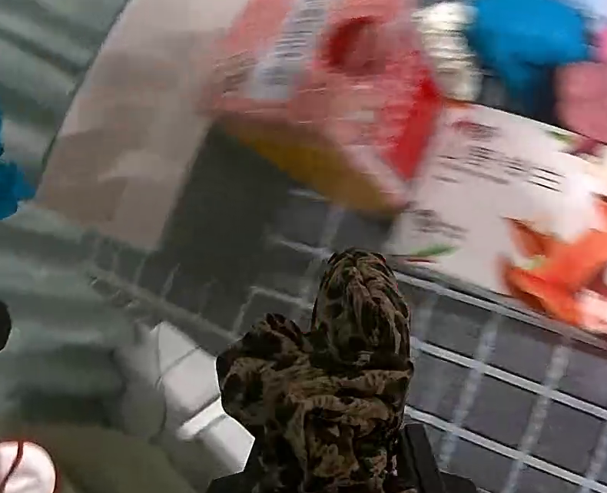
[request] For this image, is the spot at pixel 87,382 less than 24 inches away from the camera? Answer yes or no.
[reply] No
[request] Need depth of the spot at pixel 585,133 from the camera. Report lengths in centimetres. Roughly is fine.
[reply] 20 centimetres or so.
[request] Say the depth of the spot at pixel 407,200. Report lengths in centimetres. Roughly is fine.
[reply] Somewhere near 24 centimetres.
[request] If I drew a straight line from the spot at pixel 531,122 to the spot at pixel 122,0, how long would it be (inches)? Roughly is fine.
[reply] ~37 inches
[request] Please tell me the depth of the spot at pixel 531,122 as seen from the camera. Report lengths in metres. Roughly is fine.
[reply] About 0.21 metres.
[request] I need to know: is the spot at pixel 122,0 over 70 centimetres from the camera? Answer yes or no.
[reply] Yes
